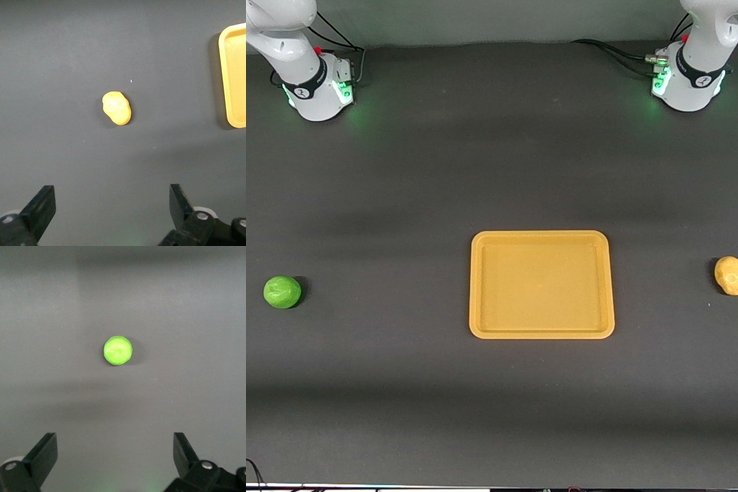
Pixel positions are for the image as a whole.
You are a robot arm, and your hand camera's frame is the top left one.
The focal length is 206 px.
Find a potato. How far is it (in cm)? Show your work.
Pixel: (117, 108)
Opposite edges: (105, 93), (129, 121)
Size in pixels = √((129 - 105)² + (121 - 93)²) = 37 px
Physical size ≈ 9.5 cm
Distance from the camera = focal length × physical size / size in pixels = 206 × 9.5 / 37 = 52.9 cm
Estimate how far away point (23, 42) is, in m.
0.55
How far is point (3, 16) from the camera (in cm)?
53.8
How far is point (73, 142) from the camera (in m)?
0.60
